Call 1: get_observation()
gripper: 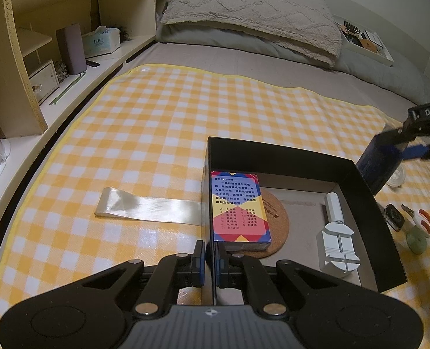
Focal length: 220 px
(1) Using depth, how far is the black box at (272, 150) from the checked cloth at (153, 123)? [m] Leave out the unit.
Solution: 0.203
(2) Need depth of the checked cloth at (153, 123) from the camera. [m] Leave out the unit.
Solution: 0.341
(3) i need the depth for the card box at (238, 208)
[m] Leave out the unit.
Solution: 0.213
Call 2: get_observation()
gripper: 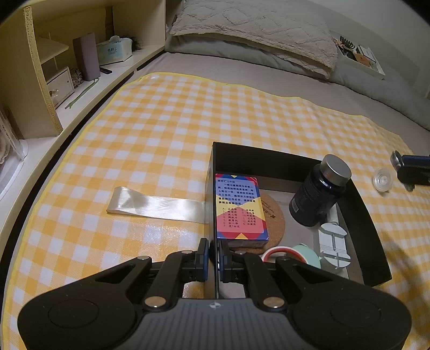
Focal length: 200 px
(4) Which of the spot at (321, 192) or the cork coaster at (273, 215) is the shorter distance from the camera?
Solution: spot at (321, 192)
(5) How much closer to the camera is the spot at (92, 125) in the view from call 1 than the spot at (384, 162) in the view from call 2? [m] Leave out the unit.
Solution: 0.066
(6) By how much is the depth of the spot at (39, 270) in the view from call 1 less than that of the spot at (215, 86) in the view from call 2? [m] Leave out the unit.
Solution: 0.322
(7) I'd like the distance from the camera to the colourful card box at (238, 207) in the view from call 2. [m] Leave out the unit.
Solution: 0.217
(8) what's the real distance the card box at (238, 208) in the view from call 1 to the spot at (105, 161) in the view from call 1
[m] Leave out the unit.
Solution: 0.189
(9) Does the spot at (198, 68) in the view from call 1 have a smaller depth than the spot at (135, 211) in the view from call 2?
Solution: No.
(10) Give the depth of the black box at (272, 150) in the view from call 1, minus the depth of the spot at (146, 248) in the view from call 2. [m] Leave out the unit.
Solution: 0.039
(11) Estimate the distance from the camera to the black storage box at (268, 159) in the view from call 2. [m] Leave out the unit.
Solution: 0.240
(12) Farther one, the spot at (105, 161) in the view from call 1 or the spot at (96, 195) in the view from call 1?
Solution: spot at (105, 161) in the view from call 1
